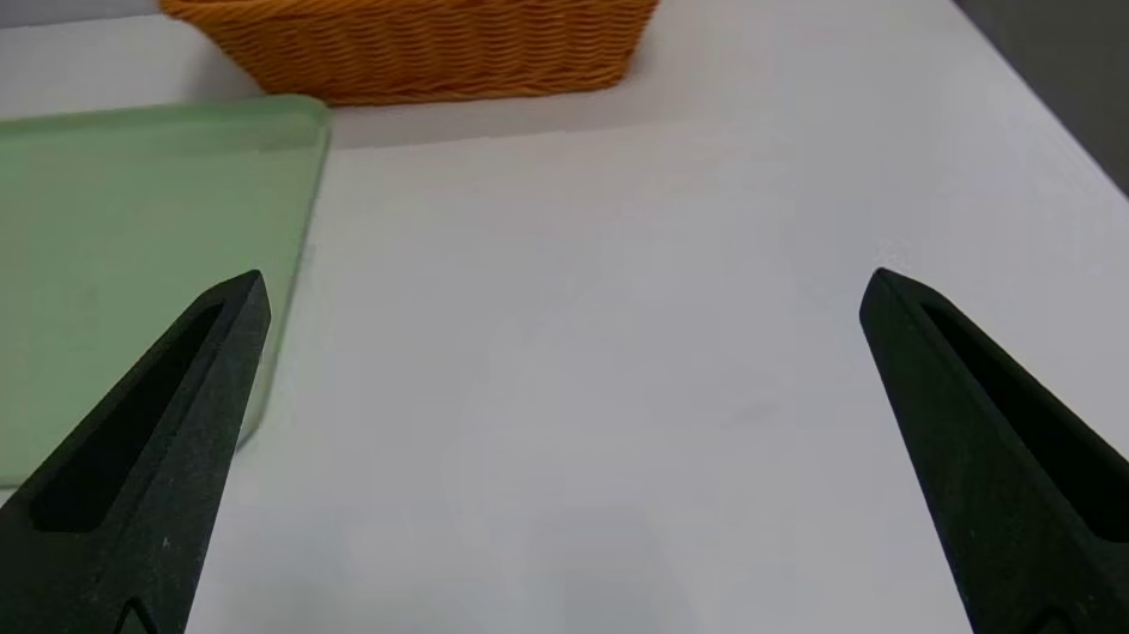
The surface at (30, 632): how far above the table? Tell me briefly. It's 19.7 centimetres up.
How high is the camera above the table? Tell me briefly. It's 25.6 centimetres up.
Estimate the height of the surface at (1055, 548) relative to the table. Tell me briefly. It's 18.3 centimetres up.
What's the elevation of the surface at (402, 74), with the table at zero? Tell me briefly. Its height is 2.3 centimetres.
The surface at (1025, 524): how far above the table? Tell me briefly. Its height is 18.0 centimetres.
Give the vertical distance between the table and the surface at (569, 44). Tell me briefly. Its height is 3.8 centimetres.
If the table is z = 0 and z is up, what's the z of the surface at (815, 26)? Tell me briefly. It's 0.0 centimetres up.
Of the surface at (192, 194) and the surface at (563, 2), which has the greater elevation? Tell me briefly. The surface at (563, 2) is higher.
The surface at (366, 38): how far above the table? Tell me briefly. Its height is 5.4 centimetres.
